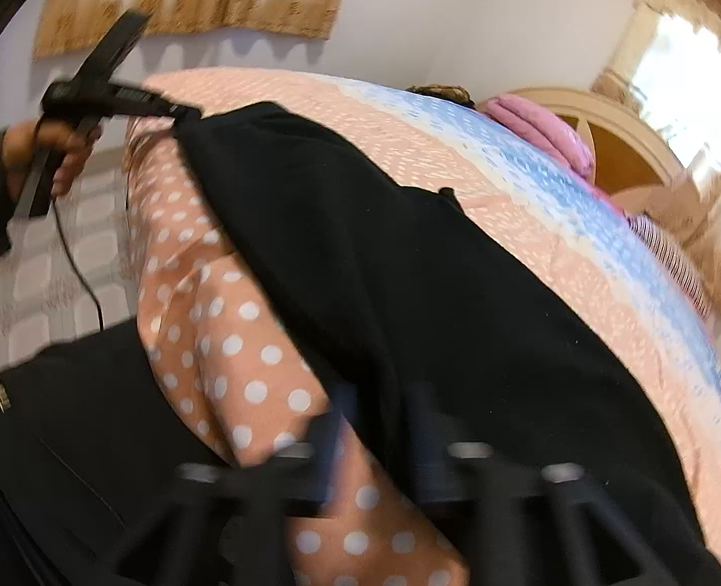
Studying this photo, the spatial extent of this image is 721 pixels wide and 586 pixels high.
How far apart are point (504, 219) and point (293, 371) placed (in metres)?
0.31

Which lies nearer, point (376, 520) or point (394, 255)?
point (376, 520)

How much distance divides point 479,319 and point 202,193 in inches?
7.90

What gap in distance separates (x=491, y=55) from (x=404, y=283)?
7.451 ft

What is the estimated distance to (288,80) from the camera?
1.733 ft

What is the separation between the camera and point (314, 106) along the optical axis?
42.8 centimetres

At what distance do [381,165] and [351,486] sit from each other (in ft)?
1.02

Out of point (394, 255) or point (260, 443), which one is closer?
point (260, 443)

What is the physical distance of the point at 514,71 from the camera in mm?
1454

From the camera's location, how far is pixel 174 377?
0.513 ft

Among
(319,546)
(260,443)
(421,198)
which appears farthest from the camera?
(421,198)

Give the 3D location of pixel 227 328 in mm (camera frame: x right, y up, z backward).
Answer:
(-63, -16, -137)

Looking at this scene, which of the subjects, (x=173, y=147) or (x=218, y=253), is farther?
(x=173, y=147)

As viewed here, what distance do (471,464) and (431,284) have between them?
0.343ft

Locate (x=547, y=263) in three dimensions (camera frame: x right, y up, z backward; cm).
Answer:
(19.3, 3.3, -28.1)

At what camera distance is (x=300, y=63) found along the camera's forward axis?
1357mm

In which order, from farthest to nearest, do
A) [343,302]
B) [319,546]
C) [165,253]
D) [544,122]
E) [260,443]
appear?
1. [544,122]
2. [165,253]
3. [343,302]
4. [260,443]
5. [319,546]

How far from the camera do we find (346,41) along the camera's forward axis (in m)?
1.37

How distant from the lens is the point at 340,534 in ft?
0.30

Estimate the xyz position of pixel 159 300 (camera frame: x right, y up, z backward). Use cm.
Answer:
(-12.3, -0.3, -16.1)

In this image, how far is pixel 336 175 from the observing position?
0.20 metres

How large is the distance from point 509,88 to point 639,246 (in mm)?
1392

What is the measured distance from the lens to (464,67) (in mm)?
1685
